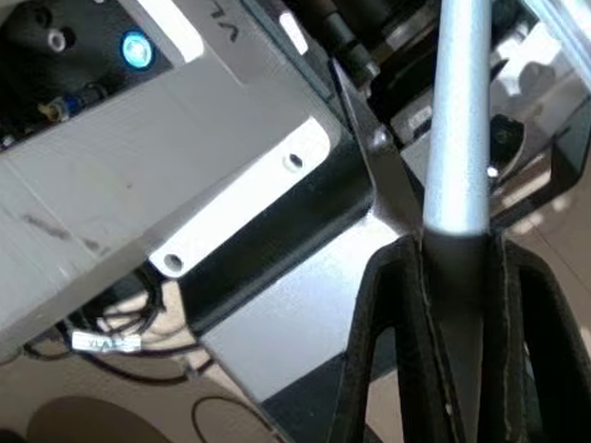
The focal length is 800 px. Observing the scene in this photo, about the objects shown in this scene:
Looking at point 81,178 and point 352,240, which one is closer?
point 81,178

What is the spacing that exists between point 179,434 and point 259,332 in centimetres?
118.0

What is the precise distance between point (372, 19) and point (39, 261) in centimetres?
64.5

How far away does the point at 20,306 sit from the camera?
209mm

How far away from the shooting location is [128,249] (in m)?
0.263

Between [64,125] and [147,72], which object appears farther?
[147,72]

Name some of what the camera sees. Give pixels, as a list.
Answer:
- toothbrush [459,65]

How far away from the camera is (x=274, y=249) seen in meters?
0.416

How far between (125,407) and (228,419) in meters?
0.225

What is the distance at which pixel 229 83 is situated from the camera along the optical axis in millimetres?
345

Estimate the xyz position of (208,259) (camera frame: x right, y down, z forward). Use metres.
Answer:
(-0.044, 0.021, 0.435)

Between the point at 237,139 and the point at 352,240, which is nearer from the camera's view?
the point at 237,139

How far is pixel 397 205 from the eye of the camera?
390 mm

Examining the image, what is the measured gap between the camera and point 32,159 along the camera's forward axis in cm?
24.2

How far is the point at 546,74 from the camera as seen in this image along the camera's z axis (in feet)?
2.334

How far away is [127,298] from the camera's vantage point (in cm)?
48.1

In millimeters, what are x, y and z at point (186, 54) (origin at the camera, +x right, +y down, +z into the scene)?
(-44, -69, 351)

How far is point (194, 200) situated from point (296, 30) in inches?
5.23
